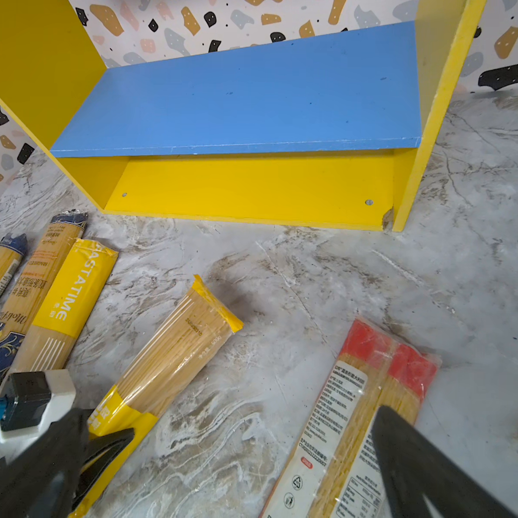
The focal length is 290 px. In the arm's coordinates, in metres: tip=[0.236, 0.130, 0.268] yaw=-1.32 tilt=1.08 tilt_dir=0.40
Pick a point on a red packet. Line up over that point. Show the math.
Red packet: pixel (352, 417)
Going straight down, the gripper lands at: (294, 449)
Gap right in the image ≈ 0.059 m
Gap up in the image ≈ 0.023 m
Image right, in the arm's axes = (cos(yaw), sin(yaw)) = (cos(-1.32), sin(-1.32)) = (0.248, -0.969)
Image up, in the arm's axes = (-sin(yaw), cos(yaw)) = (0.969, 0.248)
Move = gap right · image right + gap up · image up = 0.059 · (0.248, -0.969) + 0.023 · (0.969, 0.248) = (0.037, -0.051) m
Goal = tip + move = (0.236, 0.130) + (0.037, -0.051) = (0.273, 0.079) m
Length of the move = √(0.037² + (-0.051)²) = 0.063 m
Lined up before moving (within 0.02 m)? 0.063 ≥ 0.02, so no
